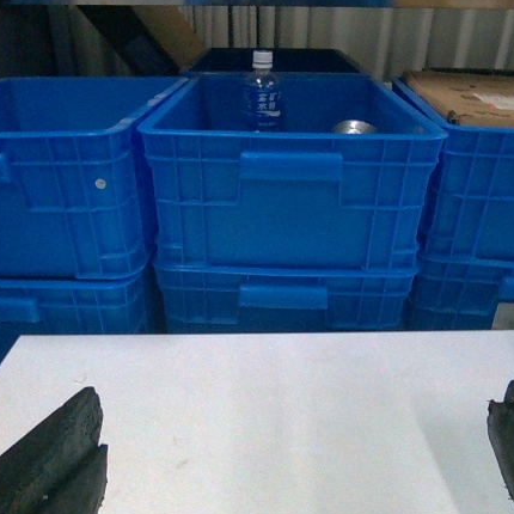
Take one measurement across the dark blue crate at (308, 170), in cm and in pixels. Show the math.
Real span ~ 28.9 cm
Endpoints: (152, 168), (430, 173)
Apparent span = sqrt((430 - 152)**2 + (173 - 168)**2) = 278 px
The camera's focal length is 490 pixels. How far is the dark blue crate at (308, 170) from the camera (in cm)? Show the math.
Depth = focal length * real span / apparent span = 490 * 28.9 / 278 = 50.9 cm
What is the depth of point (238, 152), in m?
0.489
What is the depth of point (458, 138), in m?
0.520
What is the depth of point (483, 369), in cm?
49.2
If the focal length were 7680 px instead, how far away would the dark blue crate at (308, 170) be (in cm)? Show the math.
Depth = focal length * real span / apparent span = 7680 * 28.9 / 278 = 798.4 cm
